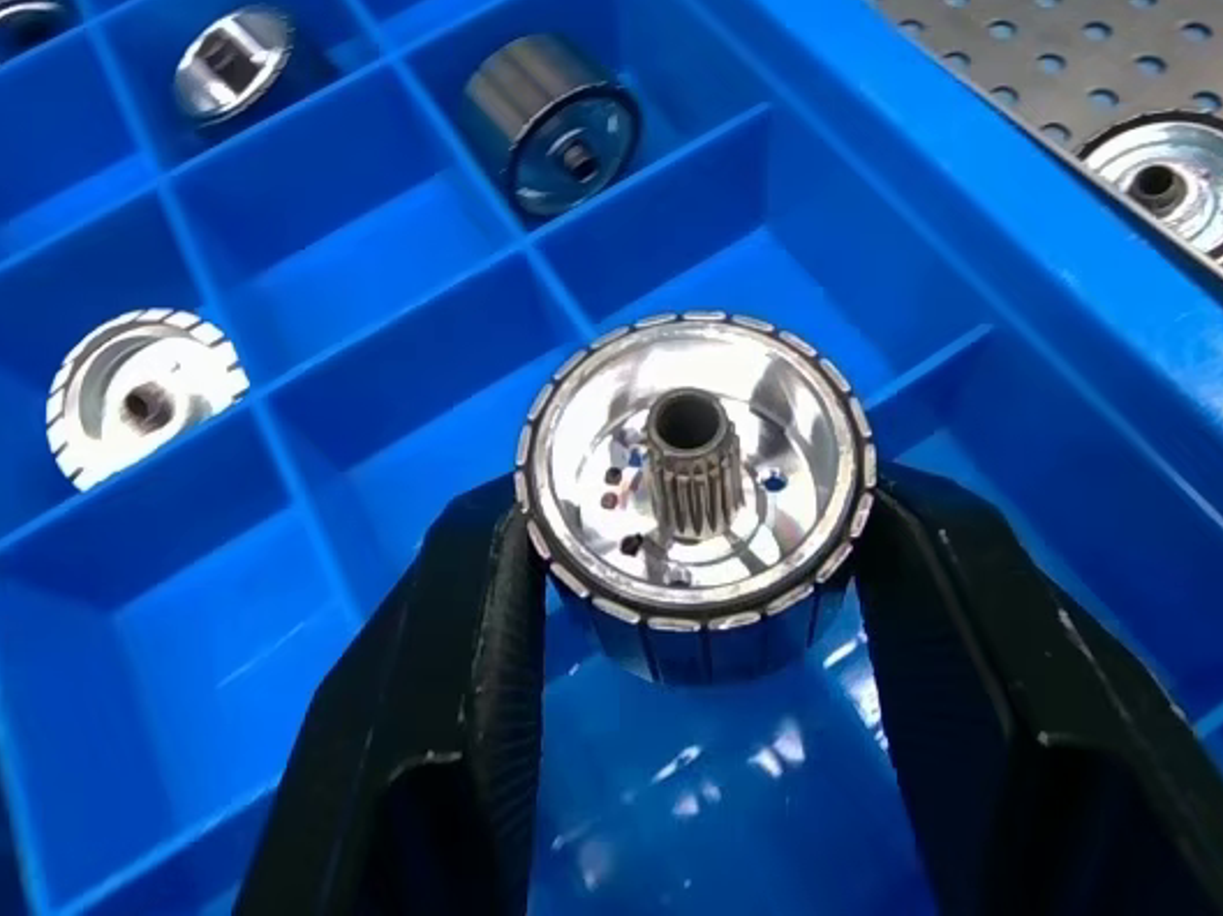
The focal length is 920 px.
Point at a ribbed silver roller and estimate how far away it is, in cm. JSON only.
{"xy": [697, 475], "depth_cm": 9.1}
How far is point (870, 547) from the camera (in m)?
0.10
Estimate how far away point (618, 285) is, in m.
0.18
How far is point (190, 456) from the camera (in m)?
0.15
